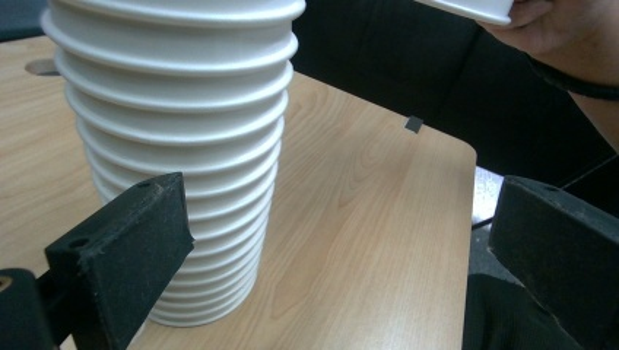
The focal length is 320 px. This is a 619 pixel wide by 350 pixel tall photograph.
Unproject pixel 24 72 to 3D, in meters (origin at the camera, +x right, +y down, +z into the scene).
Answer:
(-0.334, -0.121, 0.368)

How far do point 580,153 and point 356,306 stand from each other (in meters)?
1.209

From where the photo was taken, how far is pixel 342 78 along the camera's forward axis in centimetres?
133.5

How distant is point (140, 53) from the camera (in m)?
0.093

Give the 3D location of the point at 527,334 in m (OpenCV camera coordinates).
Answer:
(0.187, 0.137, 0.269)

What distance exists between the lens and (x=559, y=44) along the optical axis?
0.817 ft

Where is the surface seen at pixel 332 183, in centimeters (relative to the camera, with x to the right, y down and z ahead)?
(2.3, 0.8, 33.3)

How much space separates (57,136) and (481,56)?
1.174 meters

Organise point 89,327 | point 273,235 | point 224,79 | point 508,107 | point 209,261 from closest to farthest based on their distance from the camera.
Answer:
point 89,327, point 224,79, point 209,261, point 273,235, point 508,107

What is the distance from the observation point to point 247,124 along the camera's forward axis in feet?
0.399

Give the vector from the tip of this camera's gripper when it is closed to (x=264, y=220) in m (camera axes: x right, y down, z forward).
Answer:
(-0.036, 0.020, 0.074)

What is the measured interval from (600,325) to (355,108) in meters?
0.428

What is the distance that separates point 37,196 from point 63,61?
0.659 feet

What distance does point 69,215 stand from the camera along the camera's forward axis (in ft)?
0.787

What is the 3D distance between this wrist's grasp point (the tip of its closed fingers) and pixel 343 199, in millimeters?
206

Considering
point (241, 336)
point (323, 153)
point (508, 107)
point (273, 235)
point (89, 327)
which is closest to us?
point (89, 327)

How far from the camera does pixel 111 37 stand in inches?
3.59

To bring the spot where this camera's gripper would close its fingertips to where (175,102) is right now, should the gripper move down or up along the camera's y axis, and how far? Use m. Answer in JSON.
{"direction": "up", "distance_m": 0.031}

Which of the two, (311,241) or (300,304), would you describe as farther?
(311,241)

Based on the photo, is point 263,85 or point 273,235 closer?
point 263,85

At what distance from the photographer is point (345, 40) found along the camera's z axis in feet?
4.108

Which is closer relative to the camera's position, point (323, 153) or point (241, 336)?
point (241, 336)

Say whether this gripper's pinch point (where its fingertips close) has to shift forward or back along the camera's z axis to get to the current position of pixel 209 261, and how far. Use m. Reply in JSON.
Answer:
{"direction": "forward", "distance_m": 0.047}

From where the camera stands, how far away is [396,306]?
0.785 ft

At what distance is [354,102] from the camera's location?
48.5 cm

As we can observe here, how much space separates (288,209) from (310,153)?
9.3cm

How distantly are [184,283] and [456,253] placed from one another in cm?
24.0
